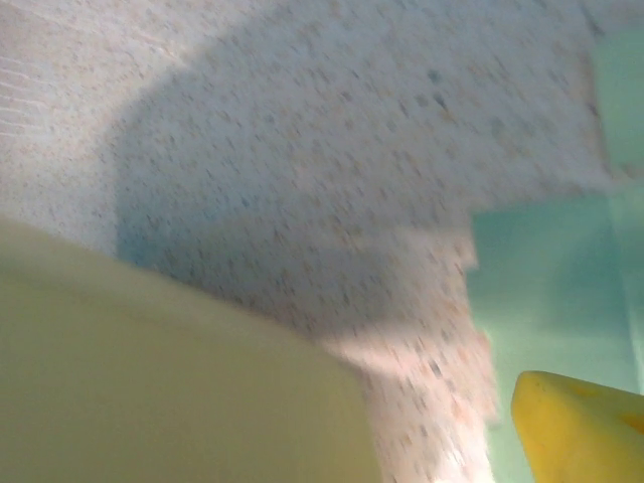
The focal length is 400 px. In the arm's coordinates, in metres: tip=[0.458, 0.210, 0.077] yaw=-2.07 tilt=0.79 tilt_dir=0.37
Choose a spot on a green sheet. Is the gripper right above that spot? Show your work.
Green sheet: pixel (618, 57)
Where the gripper would land: (435, 341)
Gap right in the image ≈ 0.055 m
Gap up in the image ≈ 0.085 m
Image right, in the arm's axes = (cos(yaw), sin(yaw)) = (cos(-2.07), sin(-2.07)) = (-0.479, -0.878)
Image up, in the arm's axes = (-sin(yaw), cos(yaw)) = (0.878, -0.479)
Move = gap right × image right + gap up × image up = 0.055 × (-0.479, -0.878) + 0.085 × (0.878, -0.479) = (0.048, -0.089) m
Target = tip + move = (0.458, 0.210) + (0.048, -0.089) = (0.506, 0.121) m
Distance to move = √(0.048² + (-0.089)²) = 0.101 m
Lined up (within 0.02 m)? 0.101 ≥ 0.02, so no
